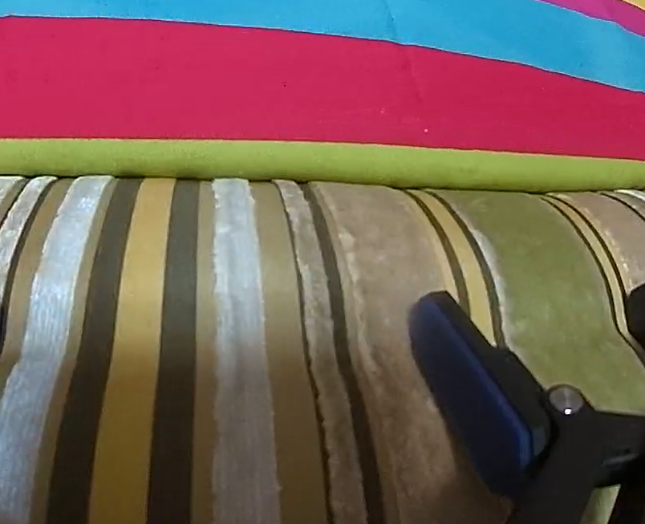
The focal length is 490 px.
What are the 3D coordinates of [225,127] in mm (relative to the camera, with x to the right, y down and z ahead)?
(-33, -46, 163)

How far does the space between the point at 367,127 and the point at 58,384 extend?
0.136 meters

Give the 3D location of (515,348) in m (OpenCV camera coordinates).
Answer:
(0.051, 0.024, 0.122)

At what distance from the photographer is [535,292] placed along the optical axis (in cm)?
13.3

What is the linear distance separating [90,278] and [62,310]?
1.1cm

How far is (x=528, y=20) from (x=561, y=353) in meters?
0.210

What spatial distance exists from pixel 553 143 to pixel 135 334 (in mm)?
195

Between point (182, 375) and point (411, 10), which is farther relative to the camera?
point (411, 10)

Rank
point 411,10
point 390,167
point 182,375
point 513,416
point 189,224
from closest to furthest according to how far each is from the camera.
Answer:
1. point 513,416
2. point 182,375
3. point 189,224
4. point 390,167
5. point 411,10

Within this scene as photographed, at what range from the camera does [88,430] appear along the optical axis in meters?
0.092

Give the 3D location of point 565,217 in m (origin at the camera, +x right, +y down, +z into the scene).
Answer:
(0.089, -0.011, 0.165)

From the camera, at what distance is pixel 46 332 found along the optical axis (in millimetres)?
103

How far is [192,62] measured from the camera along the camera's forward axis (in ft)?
0.560

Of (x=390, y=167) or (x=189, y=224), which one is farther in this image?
(x=390, y=167)

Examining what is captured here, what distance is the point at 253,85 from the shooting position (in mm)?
174

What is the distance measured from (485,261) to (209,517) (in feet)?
0.315

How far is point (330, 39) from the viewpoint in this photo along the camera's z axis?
7.69 inches

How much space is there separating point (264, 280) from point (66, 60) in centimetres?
11.7

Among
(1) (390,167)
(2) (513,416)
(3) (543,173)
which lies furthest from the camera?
(3) (543,173)

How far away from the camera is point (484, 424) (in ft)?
0.285

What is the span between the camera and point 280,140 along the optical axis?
0.167 metres

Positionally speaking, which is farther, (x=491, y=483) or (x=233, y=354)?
(x=233, y=354)

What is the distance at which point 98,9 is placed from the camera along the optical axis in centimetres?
16.8
